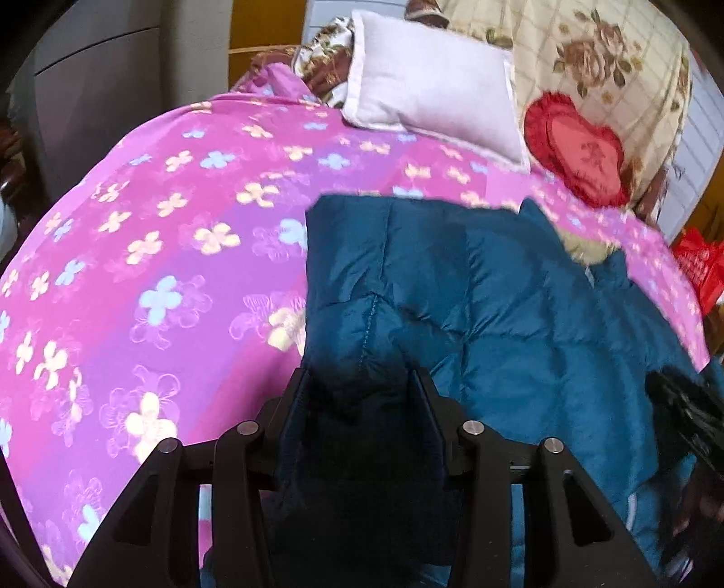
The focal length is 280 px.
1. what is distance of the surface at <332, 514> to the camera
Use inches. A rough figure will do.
That's 3 in.
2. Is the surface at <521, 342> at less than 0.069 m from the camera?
nope
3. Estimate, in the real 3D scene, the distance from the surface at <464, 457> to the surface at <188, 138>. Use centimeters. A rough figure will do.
That's roughly 45 cm.
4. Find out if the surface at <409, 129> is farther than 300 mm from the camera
yep
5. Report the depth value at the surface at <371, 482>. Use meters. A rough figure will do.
Depth: 0.09 m.
